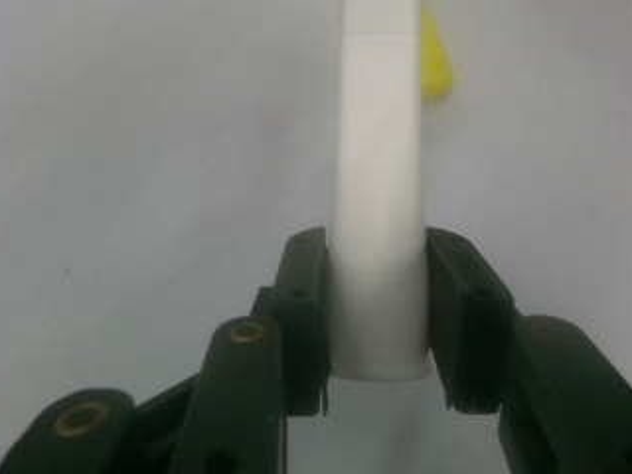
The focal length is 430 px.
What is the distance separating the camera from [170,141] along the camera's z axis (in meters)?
0.153

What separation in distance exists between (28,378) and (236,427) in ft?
0.387

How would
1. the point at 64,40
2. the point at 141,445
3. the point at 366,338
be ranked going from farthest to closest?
1. the point at 64,40
2. the point at 366,338
3. the point at 141,445

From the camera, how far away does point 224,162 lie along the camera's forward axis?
15.2 cm

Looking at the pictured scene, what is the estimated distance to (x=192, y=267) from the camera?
0.473 ft

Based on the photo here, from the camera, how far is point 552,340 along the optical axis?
0.215 ft

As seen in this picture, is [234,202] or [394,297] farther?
[234,202]

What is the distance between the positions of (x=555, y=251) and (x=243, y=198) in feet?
0.369

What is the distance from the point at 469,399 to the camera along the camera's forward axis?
72mm

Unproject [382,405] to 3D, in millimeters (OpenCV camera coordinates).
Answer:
(21, 54, 137)

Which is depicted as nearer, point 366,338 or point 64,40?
point 366,338

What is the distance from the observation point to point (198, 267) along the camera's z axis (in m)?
0.144

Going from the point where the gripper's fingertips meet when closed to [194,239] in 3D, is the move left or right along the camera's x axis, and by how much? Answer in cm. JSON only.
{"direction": "left", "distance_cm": 5.5}

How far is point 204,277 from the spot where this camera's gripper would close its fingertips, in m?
0.060

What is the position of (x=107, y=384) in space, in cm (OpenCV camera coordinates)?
(-6.5, 4.6, 13.6)

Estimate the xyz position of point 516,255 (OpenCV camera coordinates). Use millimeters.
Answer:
(71, 7, 149)

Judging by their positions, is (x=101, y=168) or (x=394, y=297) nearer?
(x=394, y=297)

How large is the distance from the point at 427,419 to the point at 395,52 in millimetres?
110

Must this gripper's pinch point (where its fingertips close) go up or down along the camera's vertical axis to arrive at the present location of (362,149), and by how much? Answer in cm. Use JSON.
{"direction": "up", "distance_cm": 2.5}

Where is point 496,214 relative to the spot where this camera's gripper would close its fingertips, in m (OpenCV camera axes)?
(0.051, -0.016, 0.039)

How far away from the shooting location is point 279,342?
0.219ft

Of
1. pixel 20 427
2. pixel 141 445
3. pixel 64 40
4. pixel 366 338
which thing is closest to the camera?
pixel 141 445

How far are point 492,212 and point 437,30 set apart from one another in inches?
3.01

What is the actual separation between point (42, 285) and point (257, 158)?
8.1 cm

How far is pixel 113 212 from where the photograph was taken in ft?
0.483

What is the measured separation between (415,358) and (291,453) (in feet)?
0.234

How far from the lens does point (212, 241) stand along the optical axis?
146 millimetres
